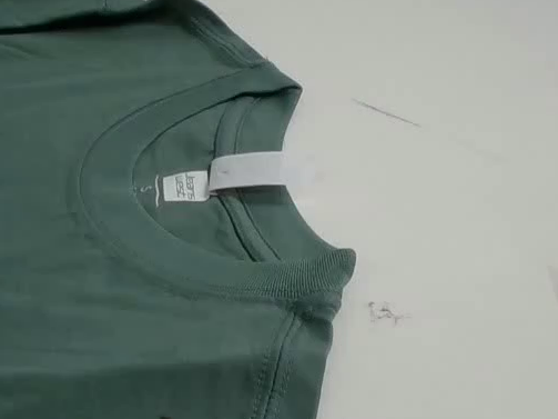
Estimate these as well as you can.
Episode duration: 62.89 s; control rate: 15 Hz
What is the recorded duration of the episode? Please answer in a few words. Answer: 62.89 s
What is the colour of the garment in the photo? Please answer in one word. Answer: Green
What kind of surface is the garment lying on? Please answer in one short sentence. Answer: The garment is lying on a white surface.
What distance separates the spot at pixel (113, 59) from the camera? Tell me briefly. Answer: Close to 60.3 cm.
Estimate depth: the collar at (194, 269). Tell me briefly. Answer: The camera is 43.5 cm from the collar at (194, 269).
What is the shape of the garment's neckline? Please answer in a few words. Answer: Rounded, like a crew neck
Give the depth of the spot at pixel (353, 71) relative to the camera. Tell me briefly. Answer: The spot at pixel (353, 71) sits about 61.5 cm away.
